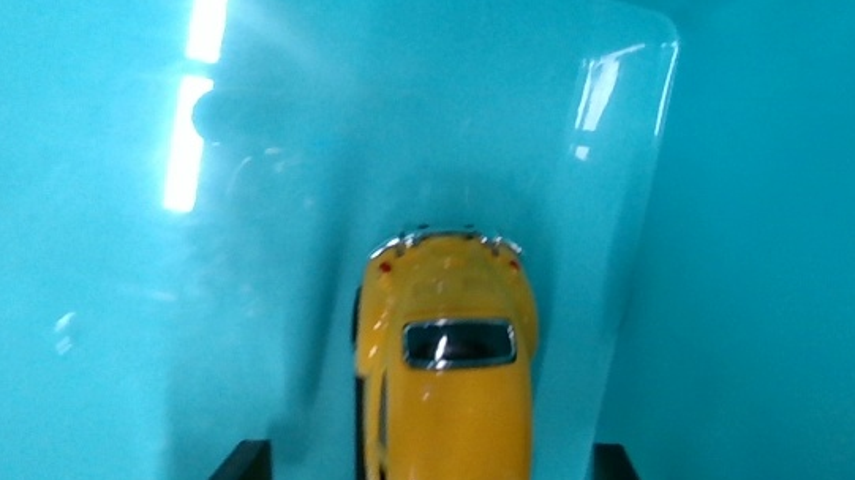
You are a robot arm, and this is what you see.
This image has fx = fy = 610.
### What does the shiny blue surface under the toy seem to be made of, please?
It appears to be made of smooth, glossy plastic.

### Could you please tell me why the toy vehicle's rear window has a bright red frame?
Actually, the frame around the rear window is silver, not red.

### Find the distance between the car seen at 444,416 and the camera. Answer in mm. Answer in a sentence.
Judging by eye, the car seen at 444,416 is 127 mm from the camera.

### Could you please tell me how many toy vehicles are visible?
Just one.

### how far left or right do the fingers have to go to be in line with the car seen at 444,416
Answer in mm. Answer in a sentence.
The lateral move that lines the hand up with the car seen at 444,416 is 5 mm right.

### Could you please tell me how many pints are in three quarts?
There are six pints in three quarts.

